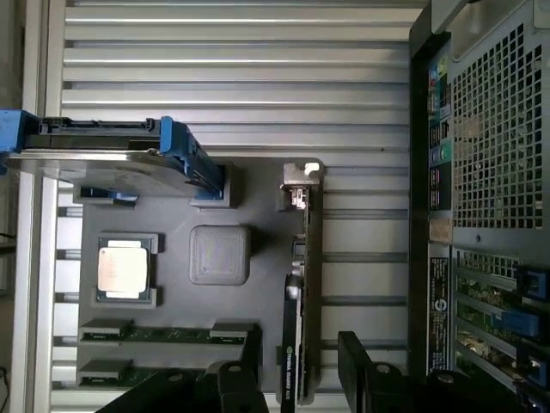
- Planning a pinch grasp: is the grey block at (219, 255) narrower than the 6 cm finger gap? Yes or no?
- Yes.
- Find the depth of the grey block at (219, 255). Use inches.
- 6.5 in.
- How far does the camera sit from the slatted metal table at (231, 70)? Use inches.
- 12.6 in.
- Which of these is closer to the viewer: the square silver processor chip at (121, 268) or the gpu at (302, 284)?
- The gpu.
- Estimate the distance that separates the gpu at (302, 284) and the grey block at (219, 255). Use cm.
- 8.4 cm.
